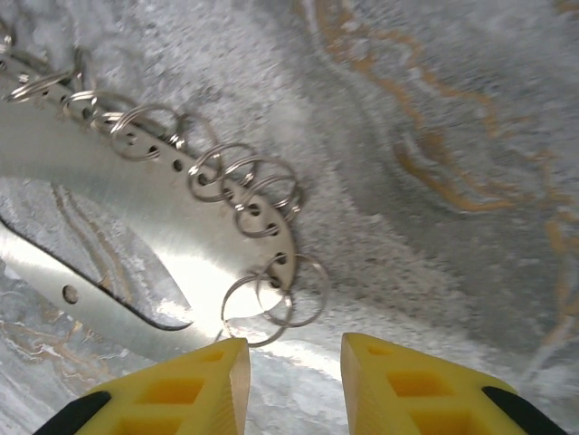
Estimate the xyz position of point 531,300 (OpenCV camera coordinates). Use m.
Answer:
(0.067, 0.023, 0.098)

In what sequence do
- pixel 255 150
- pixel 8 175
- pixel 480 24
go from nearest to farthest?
pixel 480 24 → pixel 255 150 → pixel 8 175

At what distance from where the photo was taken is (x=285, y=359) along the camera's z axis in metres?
0.12

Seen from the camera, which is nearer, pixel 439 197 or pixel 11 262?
pixel 439 197

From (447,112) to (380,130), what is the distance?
1.8cm

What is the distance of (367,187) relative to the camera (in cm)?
10.5

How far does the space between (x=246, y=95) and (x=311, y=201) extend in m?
0.04

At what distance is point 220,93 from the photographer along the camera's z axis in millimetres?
112

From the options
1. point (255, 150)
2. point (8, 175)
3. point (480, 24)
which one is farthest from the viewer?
point (8, 175)

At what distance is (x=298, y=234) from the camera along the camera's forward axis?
0.11 meters

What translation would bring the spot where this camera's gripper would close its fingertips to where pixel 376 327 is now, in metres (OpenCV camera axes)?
(0.026, -0.001, 0.017)

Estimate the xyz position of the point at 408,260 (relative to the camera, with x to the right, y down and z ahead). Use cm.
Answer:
(3.5, 1.3, 10.5)

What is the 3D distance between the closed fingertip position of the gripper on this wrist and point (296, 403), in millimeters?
41

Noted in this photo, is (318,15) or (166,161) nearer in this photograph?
(318,15)

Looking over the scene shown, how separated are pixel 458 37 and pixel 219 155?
0.08 m

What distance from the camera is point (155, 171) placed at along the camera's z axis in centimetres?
12.3

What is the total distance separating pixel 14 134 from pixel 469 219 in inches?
6.55

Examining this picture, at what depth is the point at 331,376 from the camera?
4.62 inches

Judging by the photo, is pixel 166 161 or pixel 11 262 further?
pixel 11 262

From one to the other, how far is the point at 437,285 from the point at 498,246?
0.78 inches

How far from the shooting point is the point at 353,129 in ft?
0.34

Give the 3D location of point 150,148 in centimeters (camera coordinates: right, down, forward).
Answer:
(-4.8, -2.4, 12.2)

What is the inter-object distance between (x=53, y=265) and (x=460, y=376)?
0.491 feet

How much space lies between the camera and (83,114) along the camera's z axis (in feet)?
0.42

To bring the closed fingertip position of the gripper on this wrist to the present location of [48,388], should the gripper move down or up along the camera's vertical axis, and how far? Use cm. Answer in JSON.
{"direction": "down", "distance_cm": 4.0}

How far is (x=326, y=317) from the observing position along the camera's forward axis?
0.376ft

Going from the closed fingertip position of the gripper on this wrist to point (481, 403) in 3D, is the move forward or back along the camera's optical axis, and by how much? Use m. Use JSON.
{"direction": "back", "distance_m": 0.035}
